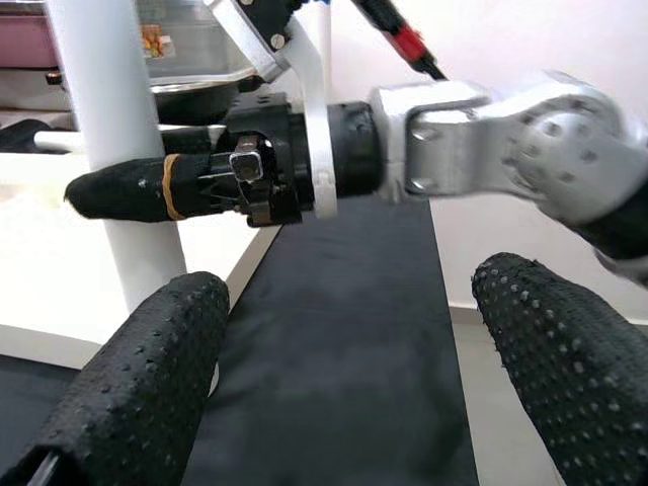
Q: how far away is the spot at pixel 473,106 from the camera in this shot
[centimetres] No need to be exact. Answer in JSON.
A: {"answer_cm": 18}
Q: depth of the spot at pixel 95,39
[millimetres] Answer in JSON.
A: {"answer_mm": 166}
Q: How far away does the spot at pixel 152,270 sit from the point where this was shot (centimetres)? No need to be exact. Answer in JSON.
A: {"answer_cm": 21}
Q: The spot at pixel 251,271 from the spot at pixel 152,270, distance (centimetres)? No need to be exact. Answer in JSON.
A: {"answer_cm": 17}
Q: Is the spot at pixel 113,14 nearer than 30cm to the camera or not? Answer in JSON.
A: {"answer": true}
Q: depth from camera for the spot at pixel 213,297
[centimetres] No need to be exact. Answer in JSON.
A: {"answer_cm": 9}
